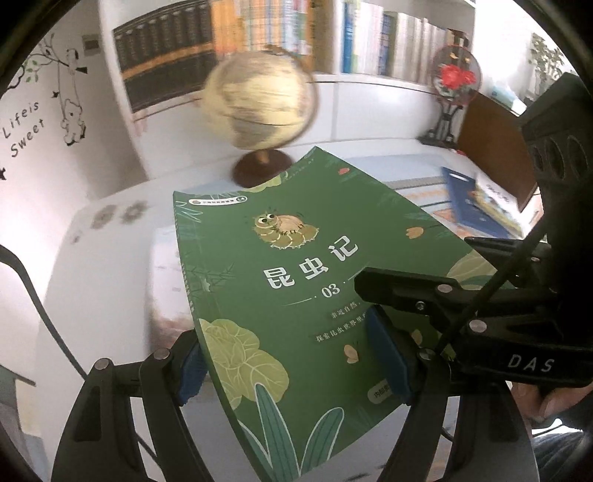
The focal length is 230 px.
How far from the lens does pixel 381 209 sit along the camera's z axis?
0.531 feet

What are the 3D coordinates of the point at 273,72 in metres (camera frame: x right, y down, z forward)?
(-0.030, -0.256, 0.260)

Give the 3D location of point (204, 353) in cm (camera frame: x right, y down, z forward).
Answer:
(-3.9, 4.6, 8.6)

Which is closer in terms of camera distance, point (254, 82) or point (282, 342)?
point (282, 342)

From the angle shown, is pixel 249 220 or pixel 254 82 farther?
pixel 254 82

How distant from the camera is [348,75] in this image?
16.79 inches

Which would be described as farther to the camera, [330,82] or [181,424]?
[330,82]

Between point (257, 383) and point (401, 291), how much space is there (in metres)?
0.076

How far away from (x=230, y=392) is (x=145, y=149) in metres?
0.561

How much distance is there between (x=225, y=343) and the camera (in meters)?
0.095

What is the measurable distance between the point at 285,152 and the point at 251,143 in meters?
0.201

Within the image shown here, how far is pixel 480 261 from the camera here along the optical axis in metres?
0.100

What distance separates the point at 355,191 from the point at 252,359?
148mm

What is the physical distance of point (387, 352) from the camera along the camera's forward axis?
8.2 cm

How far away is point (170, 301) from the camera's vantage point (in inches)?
9.10

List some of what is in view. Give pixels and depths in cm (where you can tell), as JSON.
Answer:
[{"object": "blue book", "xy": [471, 200], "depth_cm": 41.3}, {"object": "green book", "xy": [296, 296], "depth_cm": 13.1}, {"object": "table", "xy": [111, 237], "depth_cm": 38.0}, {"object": "globe", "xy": [259, 108], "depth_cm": 28.2}, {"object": "bookshelf", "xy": [259, 29]}]

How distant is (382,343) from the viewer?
0.288 ft

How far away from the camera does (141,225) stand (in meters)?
0.394
